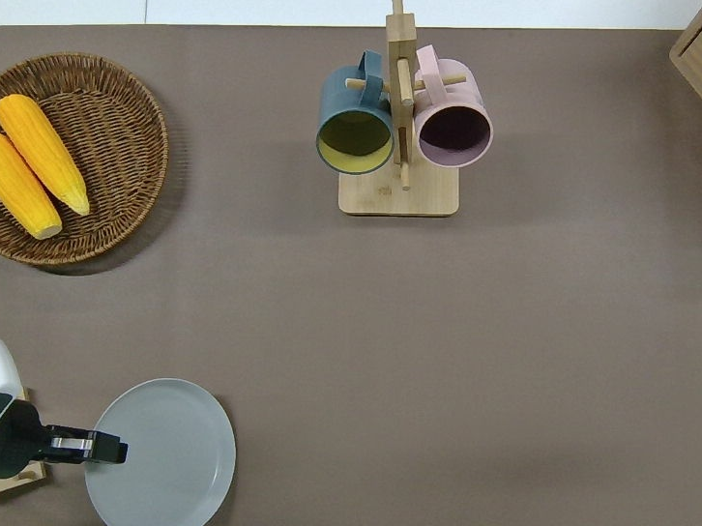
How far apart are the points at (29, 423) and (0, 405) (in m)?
0.062
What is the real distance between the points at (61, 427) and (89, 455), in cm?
5.0
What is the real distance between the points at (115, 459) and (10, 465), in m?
0.133
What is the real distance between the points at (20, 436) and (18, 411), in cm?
2.4
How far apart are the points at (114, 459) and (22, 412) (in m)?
0.136
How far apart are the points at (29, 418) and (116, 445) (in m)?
0.119
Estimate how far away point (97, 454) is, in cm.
66.2
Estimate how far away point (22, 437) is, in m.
0.616
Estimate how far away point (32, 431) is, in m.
0.626
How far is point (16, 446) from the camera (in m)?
0.612
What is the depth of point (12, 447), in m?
0.608
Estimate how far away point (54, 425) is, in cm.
66.6
